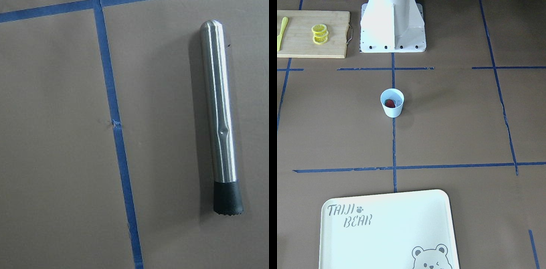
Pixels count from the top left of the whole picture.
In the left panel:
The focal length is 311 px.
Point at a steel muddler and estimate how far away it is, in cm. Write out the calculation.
Position in the image: (219, 118)
Edges: (207, 20), (229, 214)
Size in pixels = sqrt((229 - 207)^2 + (214 - 20)^2) = 195 px
True size: about 21.2 cm
Depth = focal length * true size / size in pixels = 311 * 21.2 / 195 = 33.8 cm
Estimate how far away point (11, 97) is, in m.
0.342
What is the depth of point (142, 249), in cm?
35.8
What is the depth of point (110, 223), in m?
0.355
